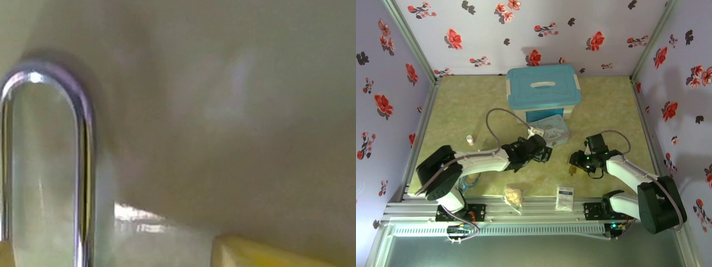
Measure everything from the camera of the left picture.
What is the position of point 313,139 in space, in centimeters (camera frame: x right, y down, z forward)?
(2.1, 0.1, 8.5)

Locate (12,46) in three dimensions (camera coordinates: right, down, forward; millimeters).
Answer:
(-35, -18, 100)

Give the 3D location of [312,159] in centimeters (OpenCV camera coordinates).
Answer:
(2.2, 0.4, 8.6)

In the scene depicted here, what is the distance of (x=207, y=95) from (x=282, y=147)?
15mm

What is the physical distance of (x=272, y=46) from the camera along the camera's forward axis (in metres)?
0.08

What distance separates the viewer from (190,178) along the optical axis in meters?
0.10

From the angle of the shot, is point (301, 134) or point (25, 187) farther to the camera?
point (25, 187)

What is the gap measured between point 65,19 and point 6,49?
0.02 metres

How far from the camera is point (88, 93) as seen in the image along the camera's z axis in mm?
97

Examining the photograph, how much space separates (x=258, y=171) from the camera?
90mm

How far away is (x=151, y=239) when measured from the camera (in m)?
0.10

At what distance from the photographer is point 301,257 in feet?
0.28

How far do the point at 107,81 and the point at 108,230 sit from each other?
33 mm

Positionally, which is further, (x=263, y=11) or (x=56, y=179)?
(x=56, y=179)

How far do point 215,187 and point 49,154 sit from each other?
0.04 metres

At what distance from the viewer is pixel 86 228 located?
108mm

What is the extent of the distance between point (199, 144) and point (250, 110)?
0.039 ft

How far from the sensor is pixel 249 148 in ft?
0.29

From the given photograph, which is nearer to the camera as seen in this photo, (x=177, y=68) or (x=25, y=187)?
(x=177, y=68)

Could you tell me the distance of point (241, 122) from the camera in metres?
0.09
